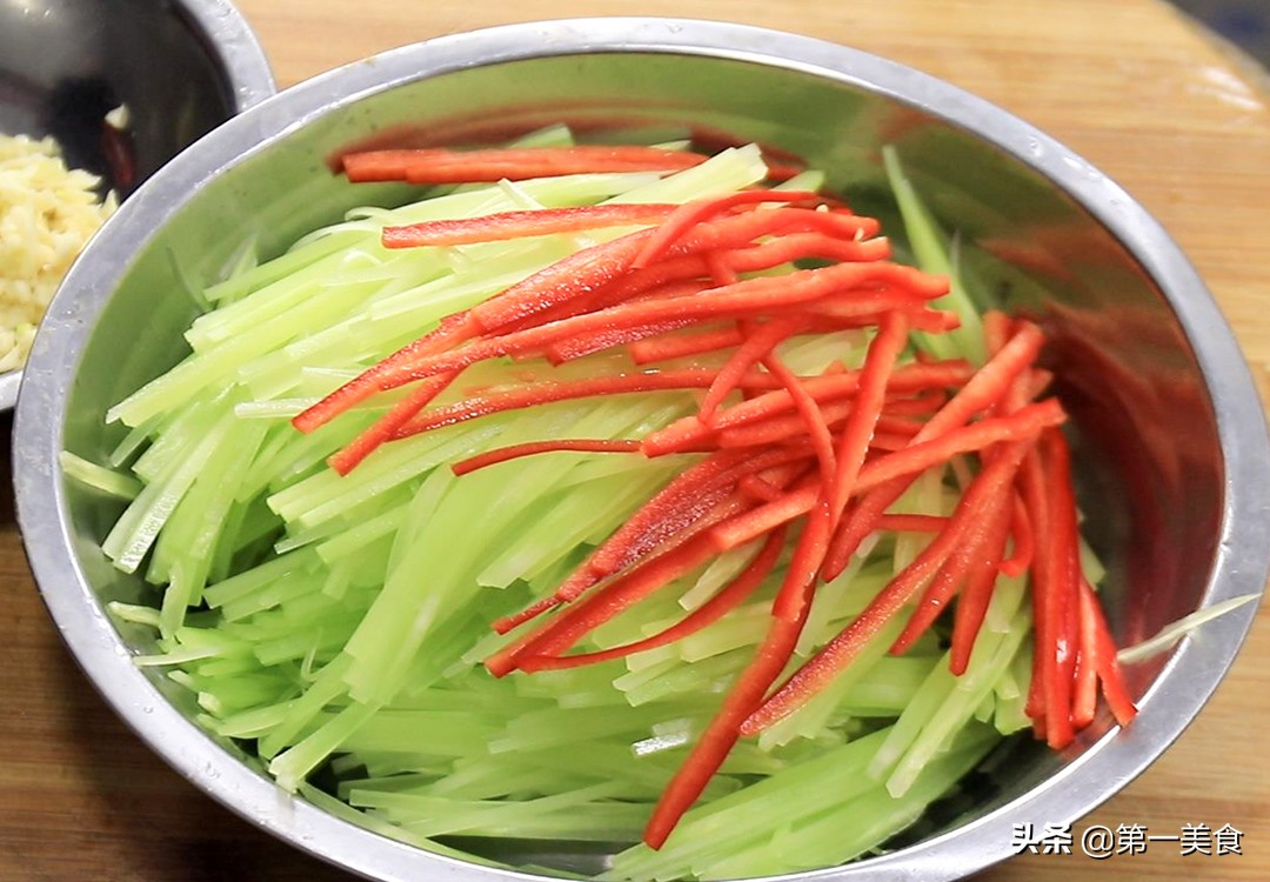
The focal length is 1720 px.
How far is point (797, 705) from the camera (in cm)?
27.1
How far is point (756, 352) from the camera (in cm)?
27.4
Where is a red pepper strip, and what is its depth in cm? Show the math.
Pixel: (695, 312)
Edges: (394, 373), (947, 281)
Apparent span = √((947 - 394)² + (373 - 281)²) = 561 px
Actual span ≈ 8.9 cm
Distance from the camera = focal length × actual span / apparent span = 1720 × 8.9 / 561 = 27.3 cm
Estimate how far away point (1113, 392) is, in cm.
31.9
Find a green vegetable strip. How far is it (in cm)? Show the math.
Pixel: (935, 265)
Edges: (889, 145), (975, 363)
Apparent span = √((975 - 889)² + (363 - 145)²) = 234 px
Actual span ≈ 4.5 cm
Distance from the camera = focal length × actual span / apparent span = 1720 × 4.5 / 234 = 33.1 cm
